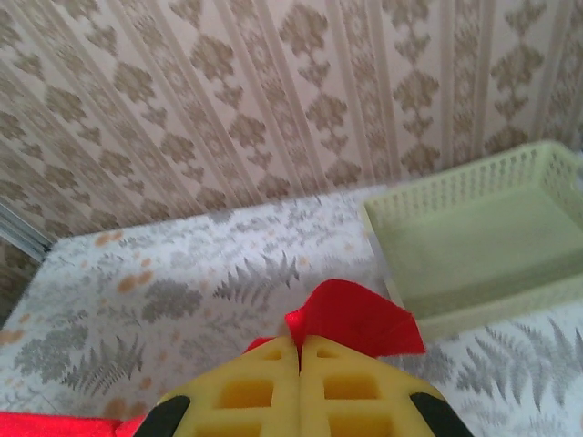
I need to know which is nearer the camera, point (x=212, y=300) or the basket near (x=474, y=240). The basket near (x=474, y=240)
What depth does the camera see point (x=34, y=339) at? 67.3 cm
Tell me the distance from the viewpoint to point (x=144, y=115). 60.6 cm
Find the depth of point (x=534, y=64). 50.3 cm
